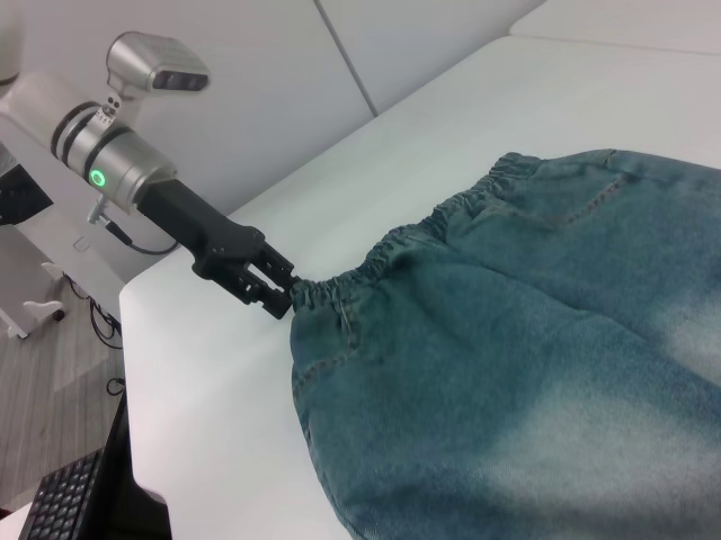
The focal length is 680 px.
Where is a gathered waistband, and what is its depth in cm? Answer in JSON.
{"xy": [514, 168], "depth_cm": 58.5}
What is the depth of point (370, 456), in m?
0.41
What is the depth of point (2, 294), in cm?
316.7
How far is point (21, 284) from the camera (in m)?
3.28
